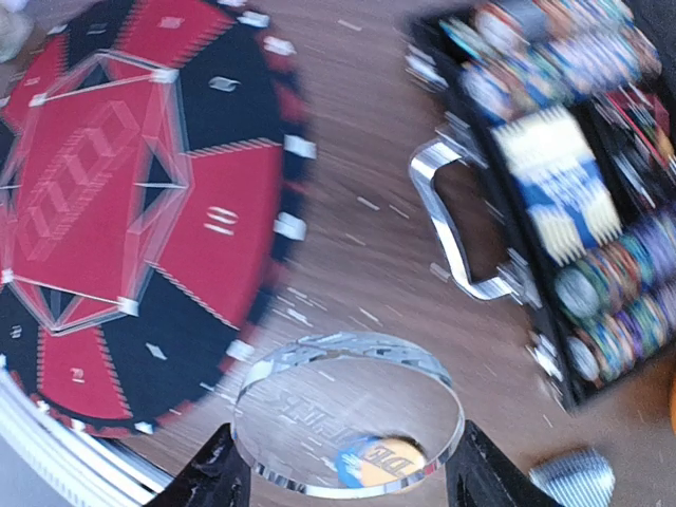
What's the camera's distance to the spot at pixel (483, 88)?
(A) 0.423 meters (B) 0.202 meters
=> (B)
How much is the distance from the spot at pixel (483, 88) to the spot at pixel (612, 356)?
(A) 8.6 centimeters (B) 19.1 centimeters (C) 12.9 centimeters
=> (B)
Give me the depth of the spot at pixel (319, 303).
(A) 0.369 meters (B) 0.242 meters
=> (B)
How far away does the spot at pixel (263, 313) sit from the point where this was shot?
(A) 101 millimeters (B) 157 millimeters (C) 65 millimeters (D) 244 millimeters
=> (D)
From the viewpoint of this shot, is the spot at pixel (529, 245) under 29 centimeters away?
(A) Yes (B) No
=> (A)
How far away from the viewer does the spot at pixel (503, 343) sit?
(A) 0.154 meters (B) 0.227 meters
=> (B)
